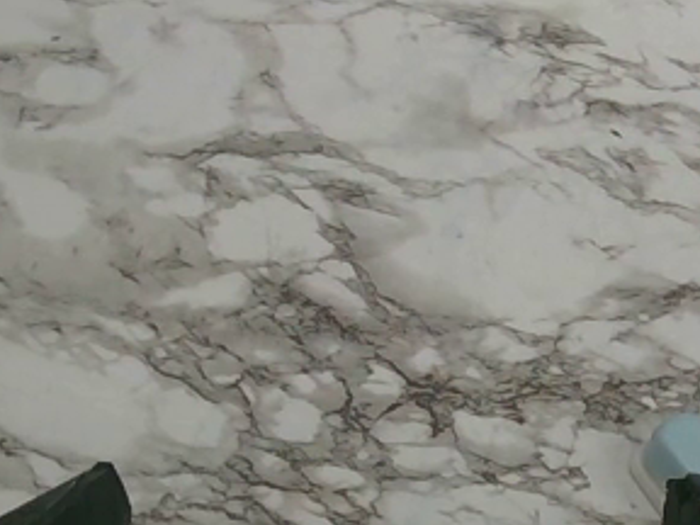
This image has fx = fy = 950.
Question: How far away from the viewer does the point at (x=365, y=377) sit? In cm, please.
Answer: Around 43.5 centimetres

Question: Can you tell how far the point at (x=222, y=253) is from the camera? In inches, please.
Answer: Around 18.1 inches

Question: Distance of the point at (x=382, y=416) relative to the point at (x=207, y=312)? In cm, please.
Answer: Around 9.3 centimetres

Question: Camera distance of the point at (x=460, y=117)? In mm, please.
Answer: Around 527 millimetres

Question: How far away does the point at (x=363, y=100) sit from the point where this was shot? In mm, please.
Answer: Around 522 millimetres

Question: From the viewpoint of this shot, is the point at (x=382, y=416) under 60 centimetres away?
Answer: Yes

